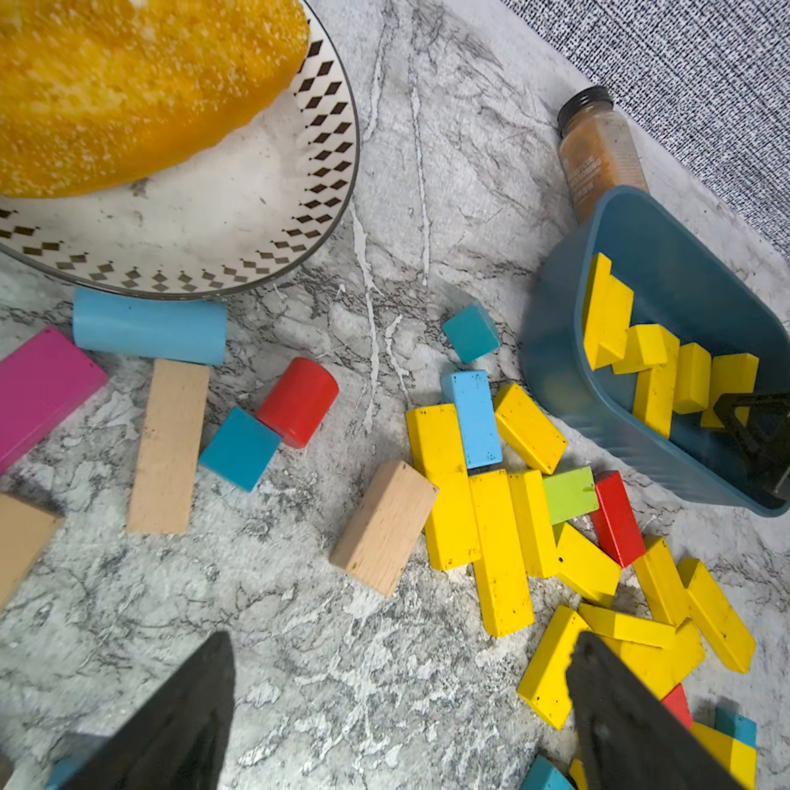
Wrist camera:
1. The yellow cube at (694, 357) or the patterned plate at (207, 228): which is closer to the fingertips of the gripper?
A. the patterned plate
B. the yellow cube
A.
2. Tell me whether the short yellow block at (528, 429) is left or right of the blue tub at (690, 297) in the image.
A. right
B. left
B.
3. To reach the short yellow block at (528, 429), which vertical direction in the picture must the blue tub at (690, 297) travel?
A. up
B. down
B.
